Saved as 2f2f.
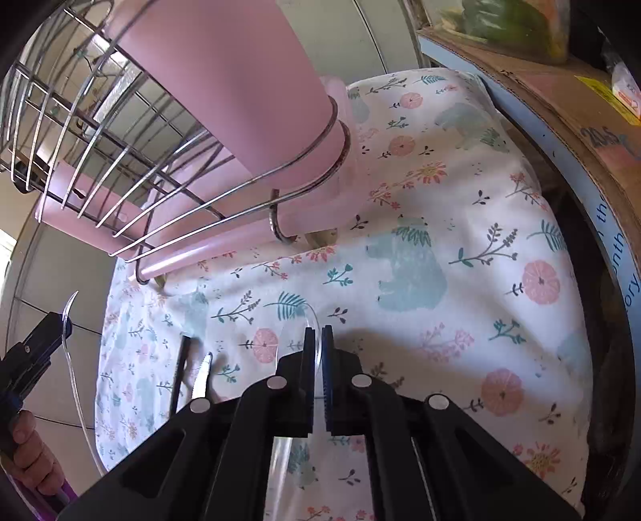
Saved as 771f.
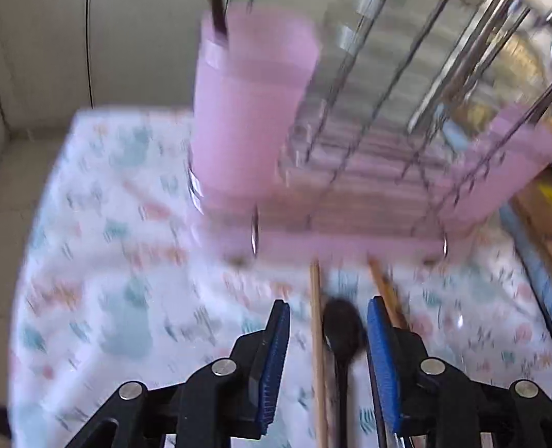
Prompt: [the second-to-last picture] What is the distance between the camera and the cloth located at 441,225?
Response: Approx. 5.0 in

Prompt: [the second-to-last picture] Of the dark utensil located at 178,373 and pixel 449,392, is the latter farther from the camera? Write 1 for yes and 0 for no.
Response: 0

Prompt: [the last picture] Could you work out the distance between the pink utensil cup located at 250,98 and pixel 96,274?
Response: Approx. 6.7 in

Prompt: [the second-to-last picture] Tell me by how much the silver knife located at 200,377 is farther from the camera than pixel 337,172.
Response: Approx. 1.2 in

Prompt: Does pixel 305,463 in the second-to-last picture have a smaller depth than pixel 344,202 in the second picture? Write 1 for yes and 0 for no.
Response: 1

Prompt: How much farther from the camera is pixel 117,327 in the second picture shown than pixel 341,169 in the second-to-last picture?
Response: 2.8 in

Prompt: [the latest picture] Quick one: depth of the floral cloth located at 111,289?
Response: Approx. 8.2 in

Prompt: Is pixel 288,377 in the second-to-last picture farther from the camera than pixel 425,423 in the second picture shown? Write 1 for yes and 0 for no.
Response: 1

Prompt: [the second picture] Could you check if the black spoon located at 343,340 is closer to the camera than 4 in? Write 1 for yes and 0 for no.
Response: 0

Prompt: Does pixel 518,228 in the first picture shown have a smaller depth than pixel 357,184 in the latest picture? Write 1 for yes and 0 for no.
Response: 1

